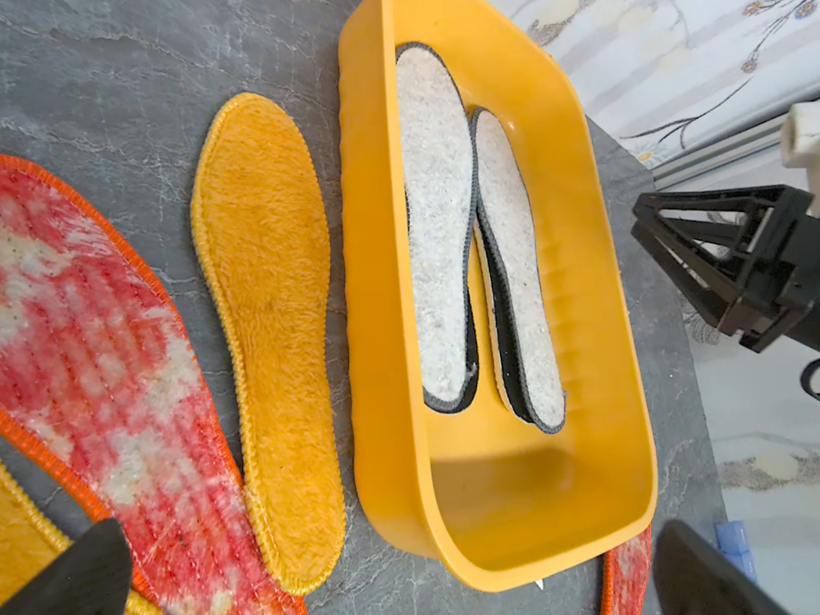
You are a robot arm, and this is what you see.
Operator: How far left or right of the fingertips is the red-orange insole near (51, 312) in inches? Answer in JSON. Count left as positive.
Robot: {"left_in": 5.1}
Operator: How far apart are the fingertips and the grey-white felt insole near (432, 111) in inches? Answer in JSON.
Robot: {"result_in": 12.5}
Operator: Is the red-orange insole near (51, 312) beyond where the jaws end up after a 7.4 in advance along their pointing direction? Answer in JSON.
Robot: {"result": false}
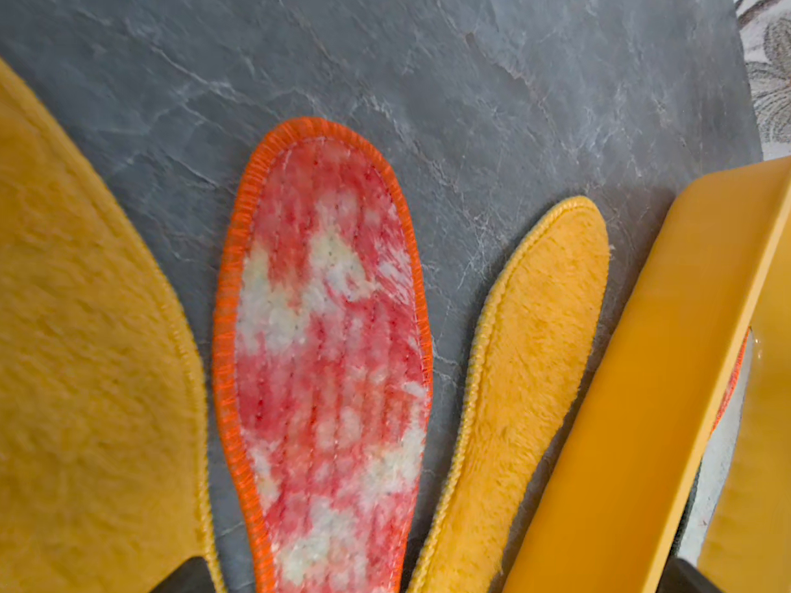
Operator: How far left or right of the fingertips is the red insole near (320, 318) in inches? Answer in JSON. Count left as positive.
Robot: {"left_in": 1.5}
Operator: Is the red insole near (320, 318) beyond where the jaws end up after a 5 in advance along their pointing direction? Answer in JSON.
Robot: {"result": false}
